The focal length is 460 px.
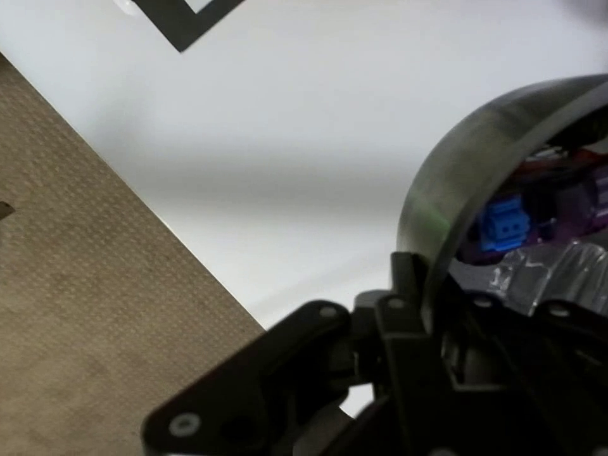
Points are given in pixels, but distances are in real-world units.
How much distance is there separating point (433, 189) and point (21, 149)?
49.31 inches

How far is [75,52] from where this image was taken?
361 mm

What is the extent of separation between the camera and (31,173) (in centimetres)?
118.9

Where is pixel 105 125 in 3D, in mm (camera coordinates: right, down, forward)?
(-159, -82, 384)

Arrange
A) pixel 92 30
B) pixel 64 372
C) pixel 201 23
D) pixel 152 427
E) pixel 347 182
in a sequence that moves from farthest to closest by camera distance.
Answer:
pixel 64 372 > pixel 347 182 > pixel 92 30 > pixel 201 23 > pixel 152 427

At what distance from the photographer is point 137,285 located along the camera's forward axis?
133.9 cm

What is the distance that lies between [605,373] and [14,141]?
1.318 meters

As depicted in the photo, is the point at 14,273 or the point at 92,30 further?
the point at 14,273

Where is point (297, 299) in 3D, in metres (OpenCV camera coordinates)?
(-0.006, 0.072, 0.464)

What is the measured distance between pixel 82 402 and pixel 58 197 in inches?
26.32

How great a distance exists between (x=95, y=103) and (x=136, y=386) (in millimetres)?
1293

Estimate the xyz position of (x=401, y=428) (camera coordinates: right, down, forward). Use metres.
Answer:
(0.016, 0.033, 0.075)

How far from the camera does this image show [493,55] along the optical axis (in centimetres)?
39.3

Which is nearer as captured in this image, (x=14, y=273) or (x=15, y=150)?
(x=15, y=150)

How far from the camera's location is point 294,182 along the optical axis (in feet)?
1.369

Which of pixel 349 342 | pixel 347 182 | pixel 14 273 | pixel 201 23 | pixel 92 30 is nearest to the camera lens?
pixel 349 342

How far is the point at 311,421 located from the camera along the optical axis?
114 millimetres

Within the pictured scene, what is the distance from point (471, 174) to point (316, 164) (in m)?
0.282

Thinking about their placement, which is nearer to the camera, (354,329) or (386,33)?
(354,329)

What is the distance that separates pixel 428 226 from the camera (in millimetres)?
150

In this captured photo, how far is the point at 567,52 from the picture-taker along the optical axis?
39.8 cm

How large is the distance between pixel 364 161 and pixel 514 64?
155 millimetres

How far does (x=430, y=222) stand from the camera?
14.9cm
